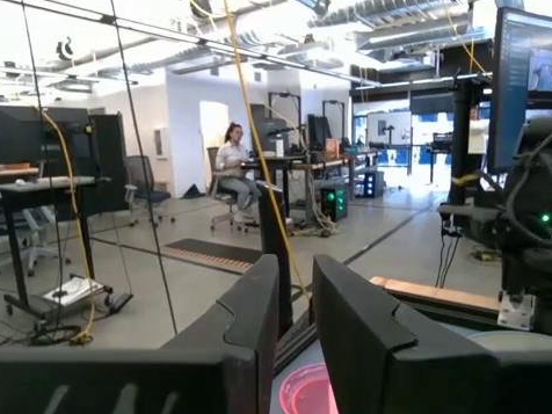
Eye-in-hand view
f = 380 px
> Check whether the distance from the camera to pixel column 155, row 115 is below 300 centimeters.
No
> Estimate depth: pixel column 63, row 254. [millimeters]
3914
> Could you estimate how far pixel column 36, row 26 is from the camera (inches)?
202.7
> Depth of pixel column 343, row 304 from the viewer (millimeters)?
80
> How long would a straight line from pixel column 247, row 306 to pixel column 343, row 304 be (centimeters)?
2.2
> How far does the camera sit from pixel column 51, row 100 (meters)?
5.562
